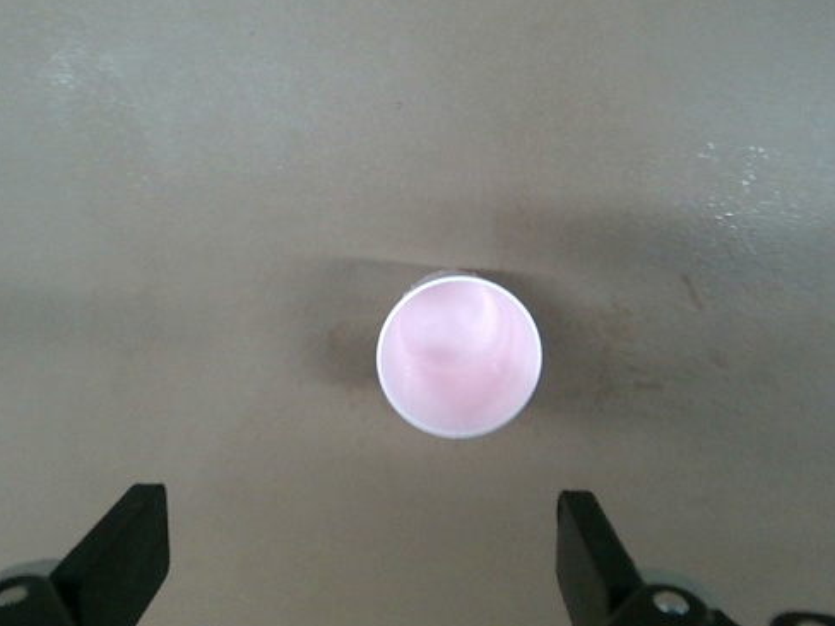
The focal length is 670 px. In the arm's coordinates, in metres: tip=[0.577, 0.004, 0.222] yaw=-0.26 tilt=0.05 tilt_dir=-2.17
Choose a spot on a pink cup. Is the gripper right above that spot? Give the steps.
Pink cup: at (459, 344)
Going straight down, the gripper lands at: (395, 329)
Gap right in the image ≈ 0.037 m
Gap up in the image ≈ -0.009 m
Image right, in the arm's axes = (cos(yaw), sin(yaw)) = (cos(-0.26), sin(-0.26)) = (0.966, -0.257)
Image up, in the arm's axes = (-sin(yaw), cos(yaw)) = (0.257, 0.966)
Move = gap right × image right + gap up × image up = 0.037 × (0.966, -0.257) + (-0.009) × (0.257, 0.966) = (0.033, -0.018) m
New position = tip + move = (0.577, 0.004) + (0.033, -0.018) = (0.610, -0.014) m
Distance to move = √(0.033² + (-0.018)²) = 0.038 m
Lined up (within 0.02 m)? 0.038 ≥ 0.02, so no
